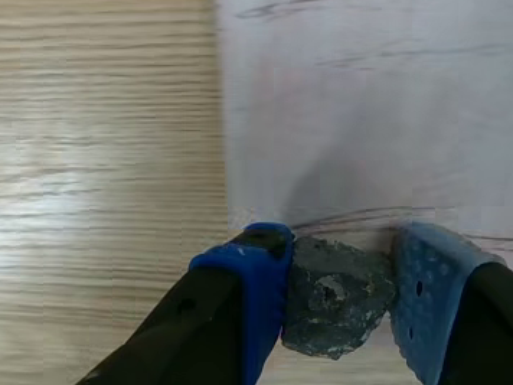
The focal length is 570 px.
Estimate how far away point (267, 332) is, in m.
0.126
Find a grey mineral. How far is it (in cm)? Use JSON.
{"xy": [329, 304], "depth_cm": 12.9}
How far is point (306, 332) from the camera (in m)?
0.137
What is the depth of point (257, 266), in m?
0.110
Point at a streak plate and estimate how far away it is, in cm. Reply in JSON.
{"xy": [404, 87], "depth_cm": 10.0}
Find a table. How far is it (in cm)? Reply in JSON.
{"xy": [0, 100], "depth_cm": 12.5}
